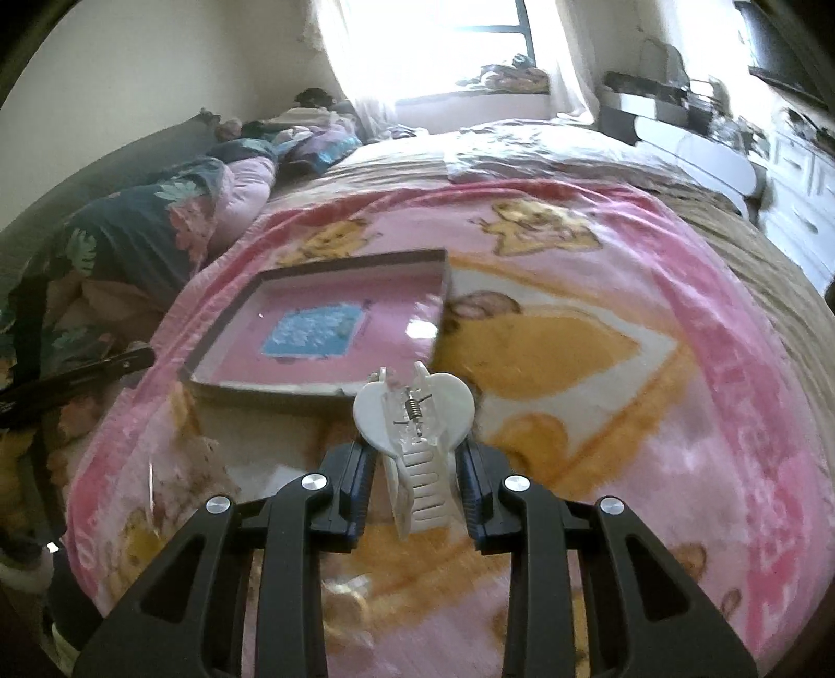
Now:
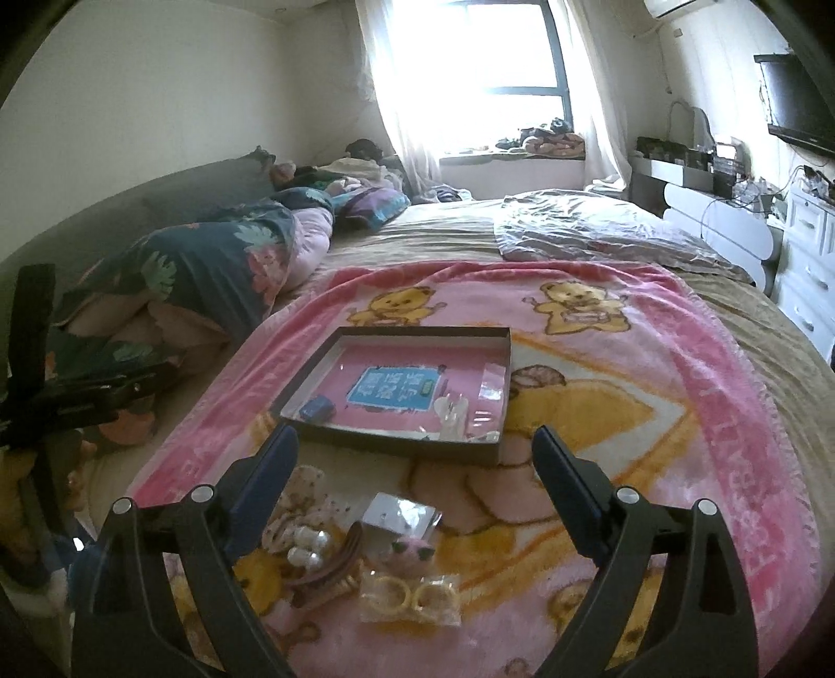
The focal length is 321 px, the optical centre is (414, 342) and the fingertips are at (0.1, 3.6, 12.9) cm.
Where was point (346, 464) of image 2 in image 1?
[253, 431]
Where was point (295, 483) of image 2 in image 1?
[193, 458]
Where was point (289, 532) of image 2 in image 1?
[184, 518]
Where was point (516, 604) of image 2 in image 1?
[450, 619]
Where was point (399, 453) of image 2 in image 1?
[310, 414]
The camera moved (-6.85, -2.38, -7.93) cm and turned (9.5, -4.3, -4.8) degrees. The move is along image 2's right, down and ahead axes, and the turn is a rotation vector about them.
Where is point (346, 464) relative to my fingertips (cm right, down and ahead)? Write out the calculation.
Match in image 1: (253, 431)
Lens distortion: too large to triangulate
Estimated depth ~ 35.5 cm
Right of the camera ~ -8.0 cm
Down from the camera ~ 14.5 cm
Offset = (right, down, depth) - fingertips = (-8.0, 14.5, 35.5) - (0.1, 3.6, 12.9) = (-8.1, 10.9, 22.6) cm
Between the fingers? no
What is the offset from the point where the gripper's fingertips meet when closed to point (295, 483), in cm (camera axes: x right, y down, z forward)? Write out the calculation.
Match in image 1: (193, 458)
Lens distortion: too large to triangulate
Estimated depth ~ 30.2 cm
Right of the camera ~ -12.7 cm
Down from the camera ~ 15.0 cm
Offset = (right, down, depth) - fingertips = (-12.7, 15.0, 30.2) - (0.1, 3.6, 12.9) = (-12.8, 11.4, 17.3) cm
Between the fingers? no
